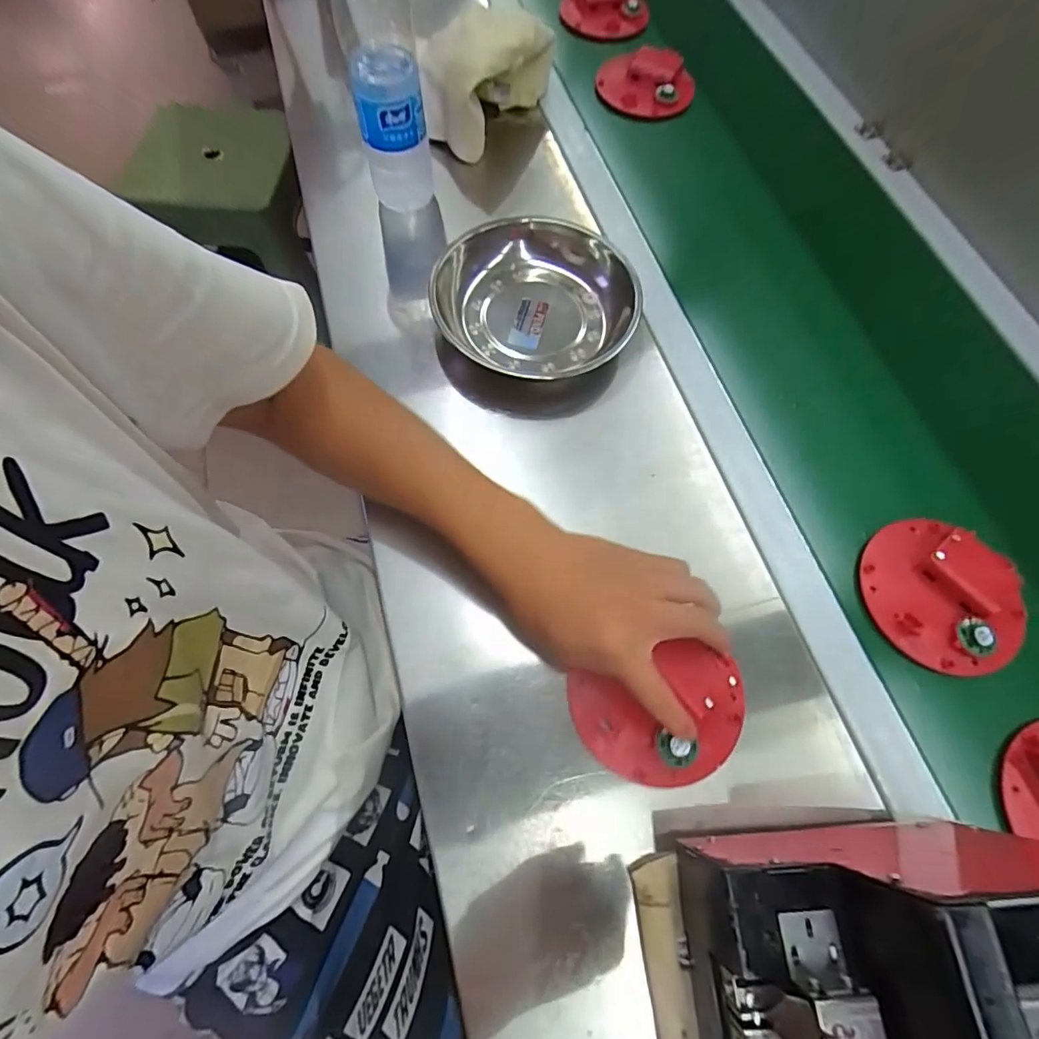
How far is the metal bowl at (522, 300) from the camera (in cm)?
46.7
